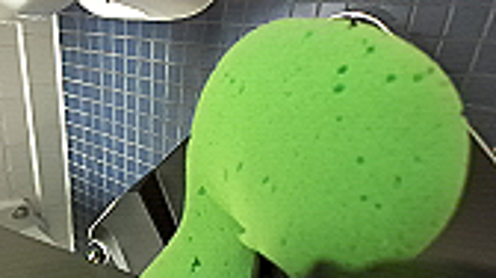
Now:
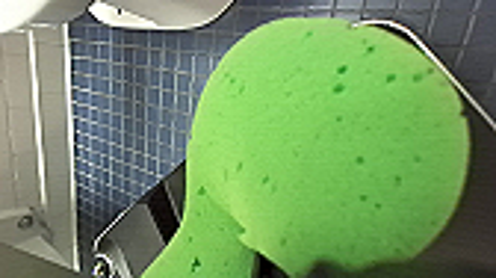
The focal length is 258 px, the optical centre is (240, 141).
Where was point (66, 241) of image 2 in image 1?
[62, 231]
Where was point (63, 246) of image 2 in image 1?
[59, 237]
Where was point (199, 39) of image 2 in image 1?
[189, 31]
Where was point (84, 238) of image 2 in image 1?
[80, 228]
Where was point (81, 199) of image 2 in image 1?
[75, 190]
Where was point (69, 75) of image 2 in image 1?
[60, 66]
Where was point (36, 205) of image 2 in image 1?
[31, 196]
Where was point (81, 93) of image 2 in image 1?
[72, 84]
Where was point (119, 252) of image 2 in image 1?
[113, 239]
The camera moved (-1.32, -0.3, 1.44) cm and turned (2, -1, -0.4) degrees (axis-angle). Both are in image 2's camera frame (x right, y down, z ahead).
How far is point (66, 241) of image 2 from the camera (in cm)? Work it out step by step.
Same point in image 1: (62, 231)
Lens distortion: small
With the camera's turn undone = (62, 231) rotated by (-2, 1, 0.4) degrees = (66, 239)
Parallax in y = 239 - 241 = -2 px, too small to triangulate
Depth: about 104.6 cm
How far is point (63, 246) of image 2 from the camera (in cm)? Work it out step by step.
Same point in image 1: (59, 237)
Lens distortion: small
With the camera's turn undone = (59, 237) rotated by (-2, 1, 0.4) degrees = (63, 245)
Parallax in y = 245 - 246 = -1 px, too small to triangulate
Depth: about 104.1 cm
